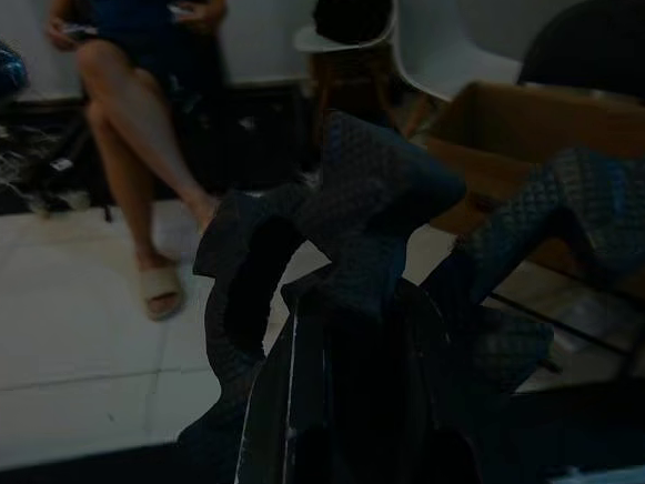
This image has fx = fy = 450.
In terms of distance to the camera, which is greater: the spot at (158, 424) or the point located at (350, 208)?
the spot at (158, 424)
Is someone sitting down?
Yes, a person is sitting with their legs crossed.
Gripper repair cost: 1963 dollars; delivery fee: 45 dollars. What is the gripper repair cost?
1963 dollars
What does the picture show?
A dim indoor view past dark, textured gripper fingers shows a seated person's legs, chairs and a cardboard box on a pale tiled floor.
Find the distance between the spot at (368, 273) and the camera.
approx. 8.6 cm
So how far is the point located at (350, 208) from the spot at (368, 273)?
approx. 1.5 cm
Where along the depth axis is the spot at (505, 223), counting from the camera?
approx. 10.0 cm
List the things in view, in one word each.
Gripper, legs, slipper, chair, box, floor
